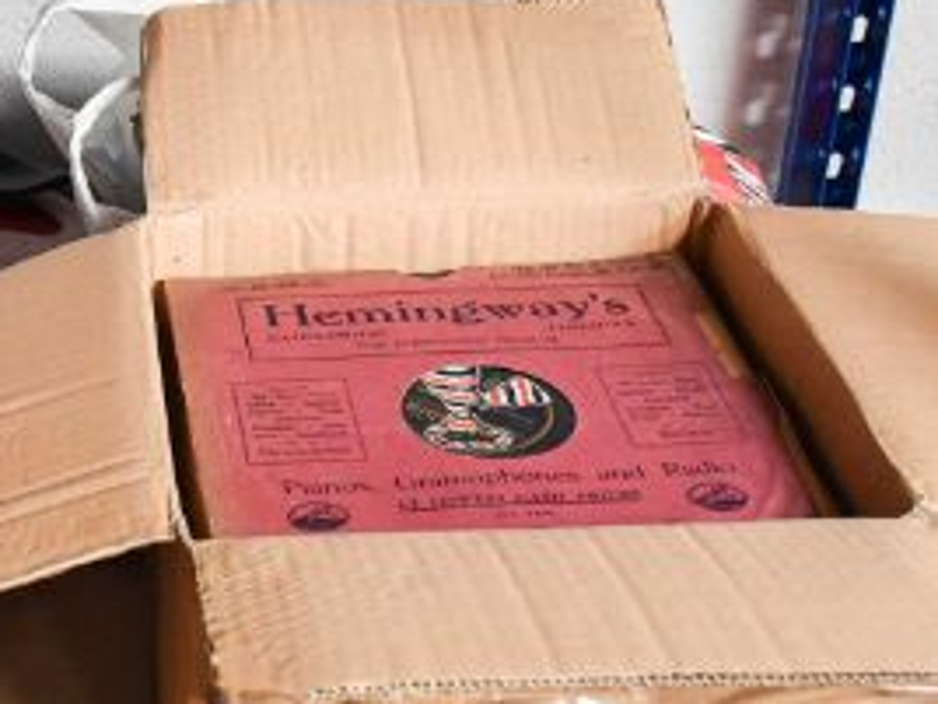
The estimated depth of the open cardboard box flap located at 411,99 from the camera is 55.2 inches.
